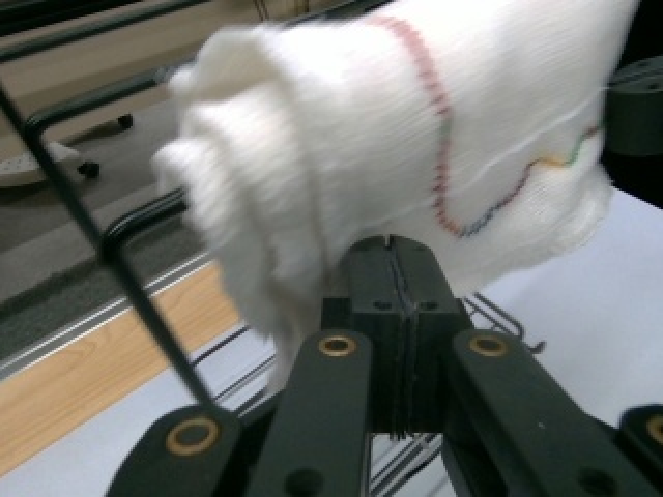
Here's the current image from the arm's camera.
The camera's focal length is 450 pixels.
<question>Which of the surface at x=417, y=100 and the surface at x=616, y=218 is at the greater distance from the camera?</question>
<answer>the surface at x=616, y=218</answer>
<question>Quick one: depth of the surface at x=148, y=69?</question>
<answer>124.6 cm</answer>
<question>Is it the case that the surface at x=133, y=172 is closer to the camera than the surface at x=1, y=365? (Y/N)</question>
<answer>N</answer>
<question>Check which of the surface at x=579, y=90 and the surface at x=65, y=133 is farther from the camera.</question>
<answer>the surface at x=65, y=133</answer>
